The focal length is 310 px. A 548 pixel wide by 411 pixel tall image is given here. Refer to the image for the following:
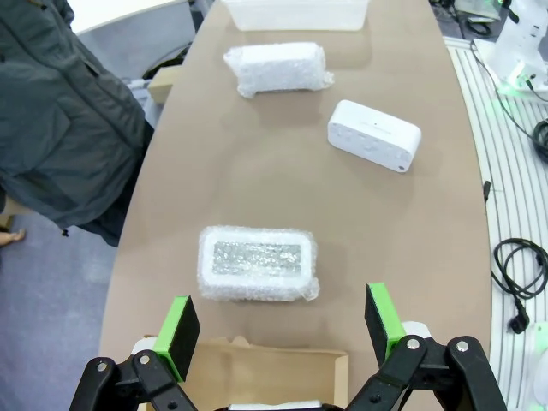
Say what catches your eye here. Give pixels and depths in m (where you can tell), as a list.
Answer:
- clear tub [295,14]
- cardboard box [258,371]: 0.380 m

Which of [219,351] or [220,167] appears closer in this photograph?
[219,351]

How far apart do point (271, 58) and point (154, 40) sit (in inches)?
90.35

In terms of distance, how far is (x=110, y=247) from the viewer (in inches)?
58.69

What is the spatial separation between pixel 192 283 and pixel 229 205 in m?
0.134

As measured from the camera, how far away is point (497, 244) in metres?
0.523

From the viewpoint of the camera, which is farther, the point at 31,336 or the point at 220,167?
the point at 31,336

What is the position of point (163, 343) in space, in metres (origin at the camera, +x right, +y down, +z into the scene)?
(-0.044, 0.052, 0.108)

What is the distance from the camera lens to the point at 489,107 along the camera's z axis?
64.4 centimetres

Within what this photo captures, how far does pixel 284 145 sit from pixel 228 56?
0.630 feet

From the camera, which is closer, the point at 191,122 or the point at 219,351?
the point at 219,351

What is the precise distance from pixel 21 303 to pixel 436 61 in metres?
2.342

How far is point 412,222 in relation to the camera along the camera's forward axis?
43.2cm

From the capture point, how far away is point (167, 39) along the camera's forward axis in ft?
7.088

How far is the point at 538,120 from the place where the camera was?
61.1 centimetres

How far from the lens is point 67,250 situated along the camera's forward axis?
1522 millimetres

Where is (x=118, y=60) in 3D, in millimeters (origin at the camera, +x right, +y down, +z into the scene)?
(-1337, -1264, 2178)

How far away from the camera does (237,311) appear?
0.419 meters
